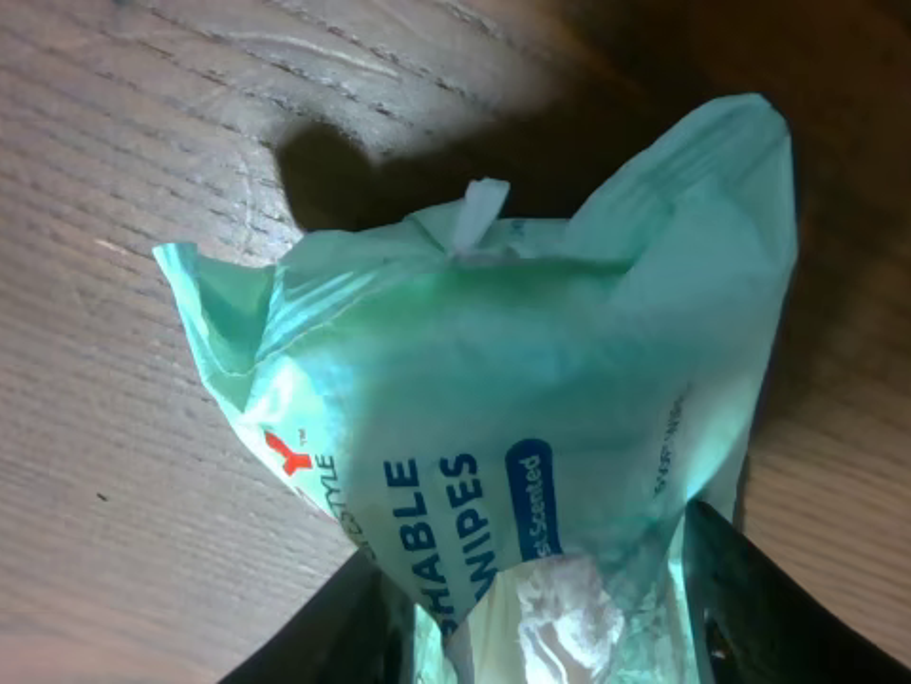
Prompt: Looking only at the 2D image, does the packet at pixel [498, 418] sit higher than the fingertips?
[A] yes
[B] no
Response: A

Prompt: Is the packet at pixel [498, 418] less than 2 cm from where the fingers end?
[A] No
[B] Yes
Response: A

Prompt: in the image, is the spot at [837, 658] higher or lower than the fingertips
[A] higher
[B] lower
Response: B

